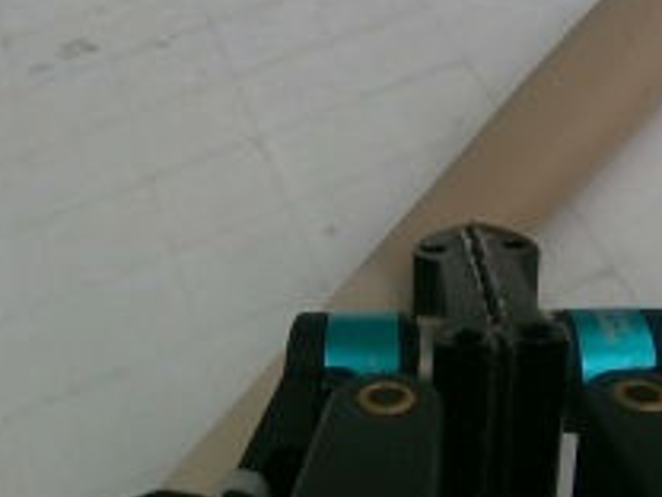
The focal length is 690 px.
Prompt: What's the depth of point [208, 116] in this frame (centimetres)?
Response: 15.2

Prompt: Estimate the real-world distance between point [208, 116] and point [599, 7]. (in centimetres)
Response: 8.5

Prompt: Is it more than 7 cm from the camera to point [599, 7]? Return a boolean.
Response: true

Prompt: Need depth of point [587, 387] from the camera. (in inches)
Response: 2.6

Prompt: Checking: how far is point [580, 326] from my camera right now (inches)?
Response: 2.9

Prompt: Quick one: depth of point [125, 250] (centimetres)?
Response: 13.6

